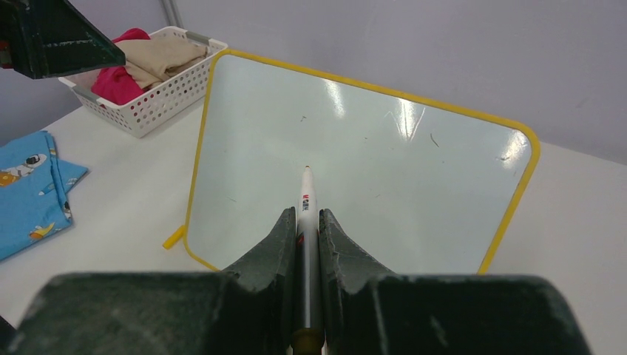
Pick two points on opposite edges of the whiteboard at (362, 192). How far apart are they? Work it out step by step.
Real size ~ 34.8 cm
Opposite edges: (196, 153), (507, 226)
Apparent size = sqrt((507 - 196)**2 + (226 - 153)**2) = 319 px
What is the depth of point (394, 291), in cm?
3.3
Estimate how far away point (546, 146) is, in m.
0.61
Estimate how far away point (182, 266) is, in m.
0.45
